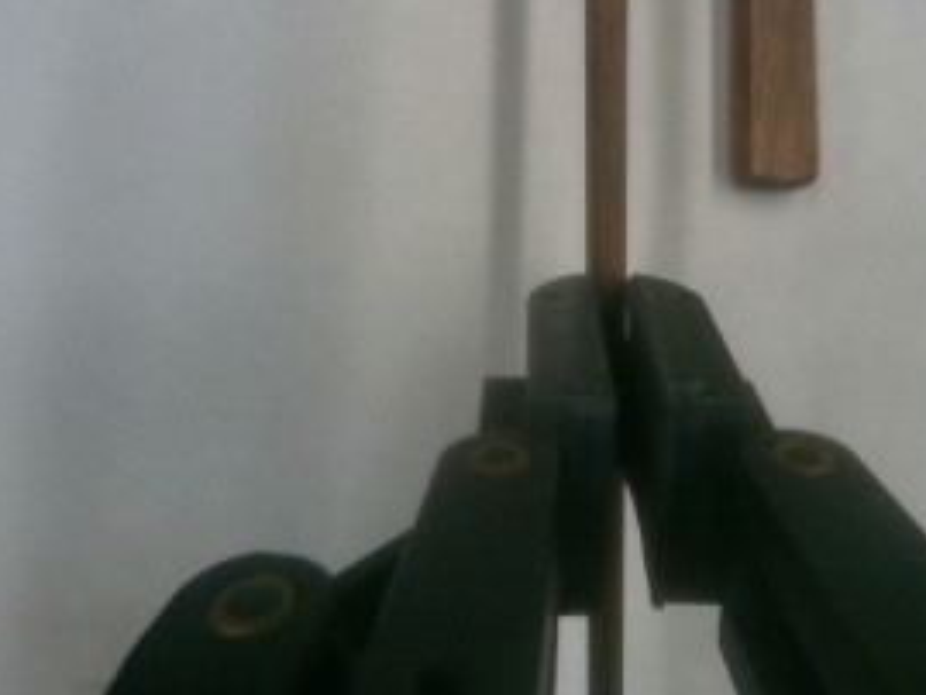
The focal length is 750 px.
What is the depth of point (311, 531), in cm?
14.0
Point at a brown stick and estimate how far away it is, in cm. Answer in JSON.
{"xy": [772, 53], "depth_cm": 14.0}
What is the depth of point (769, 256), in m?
0.150
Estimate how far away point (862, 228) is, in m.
0.152
